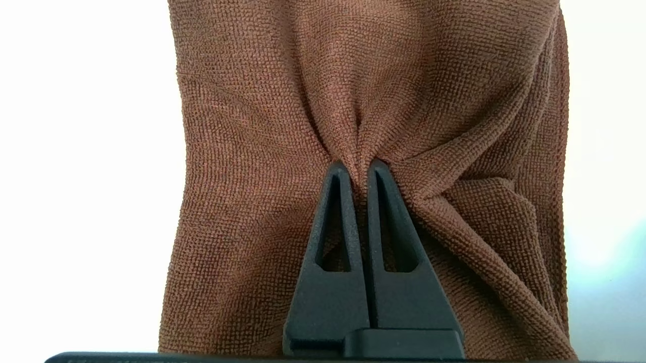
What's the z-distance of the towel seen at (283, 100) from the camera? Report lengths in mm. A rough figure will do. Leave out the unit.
131
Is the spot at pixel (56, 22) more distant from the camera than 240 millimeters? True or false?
false
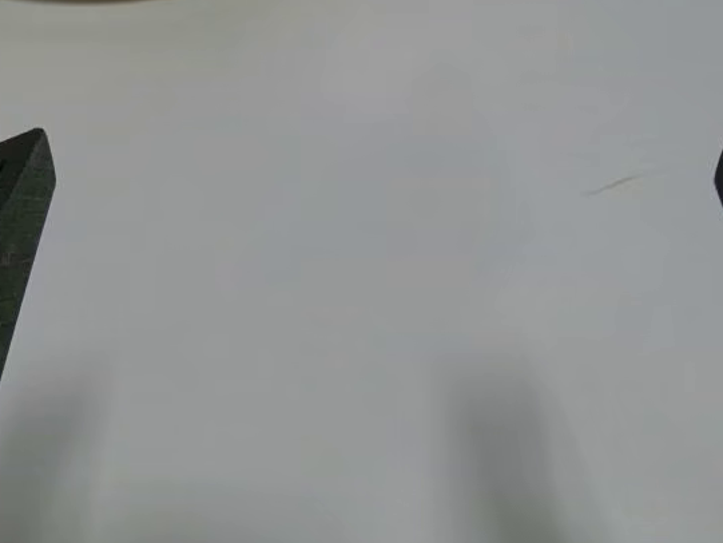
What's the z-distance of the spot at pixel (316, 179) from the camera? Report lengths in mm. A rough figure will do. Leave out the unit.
264
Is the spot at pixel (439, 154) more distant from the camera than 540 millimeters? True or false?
false
